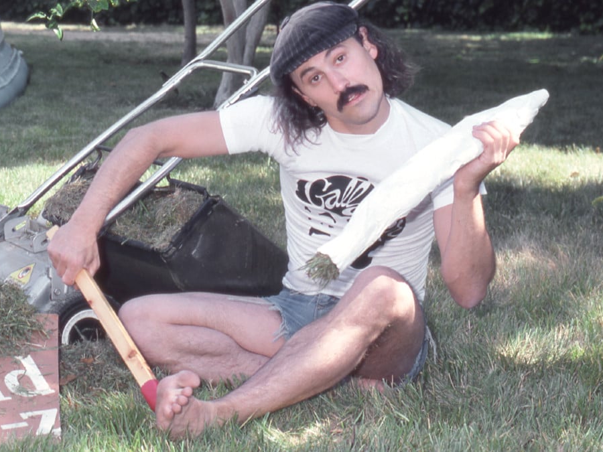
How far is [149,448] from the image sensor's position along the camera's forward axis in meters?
2.21

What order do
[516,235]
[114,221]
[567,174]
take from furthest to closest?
[567,174] → [516,235] → [114,221]

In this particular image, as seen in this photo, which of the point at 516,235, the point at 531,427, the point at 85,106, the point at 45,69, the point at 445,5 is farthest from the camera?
the point at 445,5

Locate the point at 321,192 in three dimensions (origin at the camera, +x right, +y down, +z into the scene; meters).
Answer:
(0.05, -0.09, 2.60)

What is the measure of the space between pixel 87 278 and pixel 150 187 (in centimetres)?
46

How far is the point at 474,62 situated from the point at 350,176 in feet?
35.9

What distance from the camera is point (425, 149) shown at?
2.27 metres

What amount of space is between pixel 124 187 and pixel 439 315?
1180 mm

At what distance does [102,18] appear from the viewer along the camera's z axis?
2058 cm

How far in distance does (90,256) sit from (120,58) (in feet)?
35.7

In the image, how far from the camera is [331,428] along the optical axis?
2.40 metres

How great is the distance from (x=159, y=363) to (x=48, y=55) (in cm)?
1106

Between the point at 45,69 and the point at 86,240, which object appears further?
the point at 45,69

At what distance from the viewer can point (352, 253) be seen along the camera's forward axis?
88.0 inches

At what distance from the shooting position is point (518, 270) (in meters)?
3.68

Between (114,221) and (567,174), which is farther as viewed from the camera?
(567,174)

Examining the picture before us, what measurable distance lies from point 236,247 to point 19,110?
5.71m

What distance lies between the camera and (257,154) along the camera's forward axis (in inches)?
233

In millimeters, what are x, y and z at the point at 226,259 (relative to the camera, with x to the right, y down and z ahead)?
(-234, 105, 2926)

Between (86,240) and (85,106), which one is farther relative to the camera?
(85,106)

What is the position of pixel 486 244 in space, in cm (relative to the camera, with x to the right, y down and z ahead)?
(46, 5, 236)

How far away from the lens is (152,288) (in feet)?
9.63

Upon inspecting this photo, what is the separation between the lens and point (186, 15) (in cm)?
915
